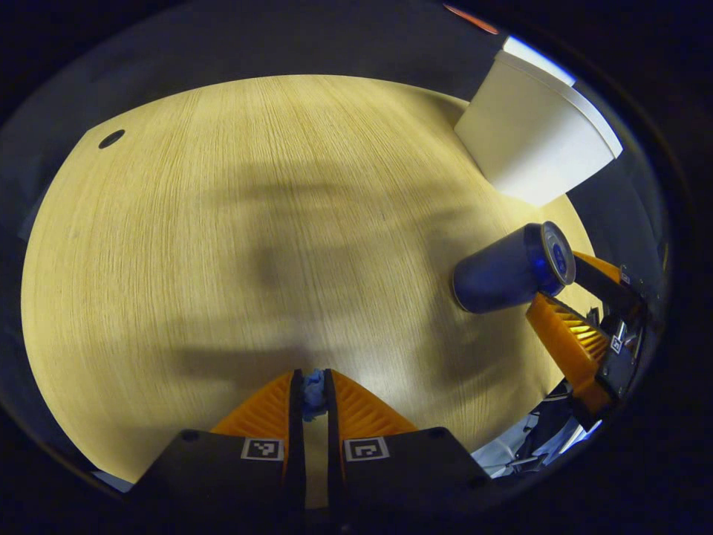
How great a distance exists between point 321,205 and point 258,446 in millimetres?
202

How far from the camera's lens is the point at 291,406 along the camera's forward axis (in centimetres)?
7.6

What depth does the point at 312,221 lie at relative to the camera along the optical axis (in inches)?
7.78

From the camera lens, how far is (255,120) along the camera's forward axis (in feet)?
0.725

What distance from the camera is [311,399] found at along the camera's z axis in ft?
0.296

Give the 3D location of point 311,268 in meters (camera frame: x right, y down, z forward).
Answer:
(-0.035, 0.001, 0.186)

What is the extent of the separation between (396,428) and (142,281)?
213 mm

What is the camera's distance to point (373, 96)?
0.307 meters

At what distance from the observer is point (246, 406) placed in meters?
0.071

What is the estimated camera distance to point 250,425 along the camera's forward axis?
59 mm

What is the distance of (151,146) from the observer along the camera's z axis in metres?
0.171

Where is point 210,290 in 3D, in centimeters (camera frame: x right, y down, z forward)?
(-11.1, 2.0, 15.6)

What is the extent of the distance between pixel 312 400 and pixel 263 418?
2.9 centimetres

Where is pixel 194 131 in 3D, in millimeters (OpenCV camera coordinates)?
(-185, -195, 193)

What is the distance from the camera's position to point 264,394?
8.2 centimetres
